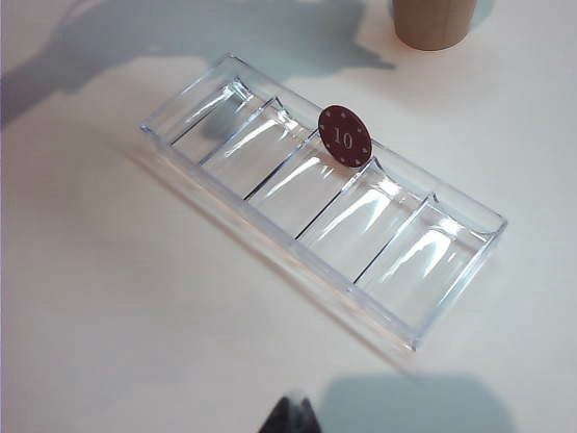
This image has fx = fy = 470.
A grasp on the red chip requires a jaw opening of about 3.8 cm.
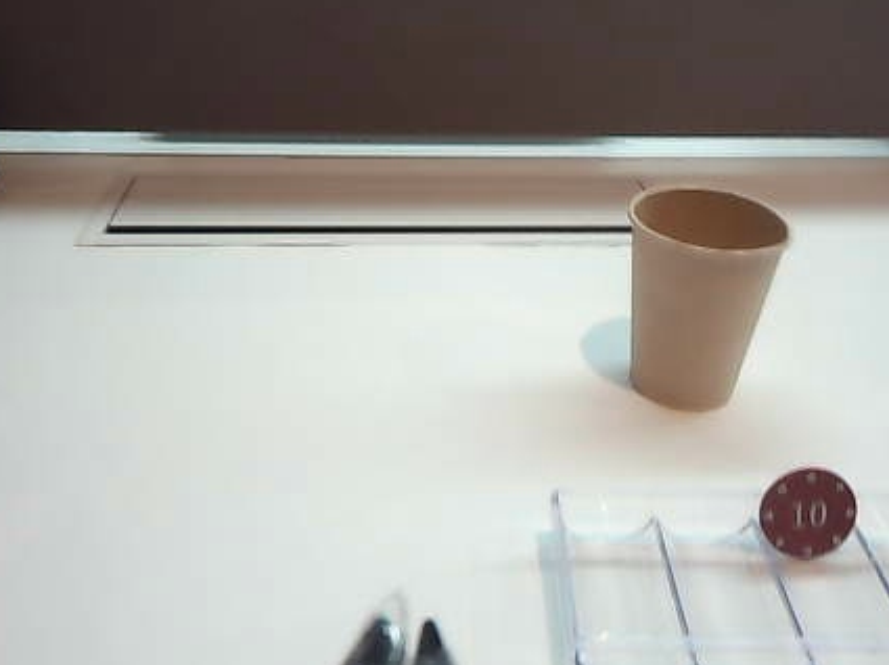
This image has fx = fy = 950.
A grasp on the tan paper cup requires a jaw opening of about 6.0 cm.
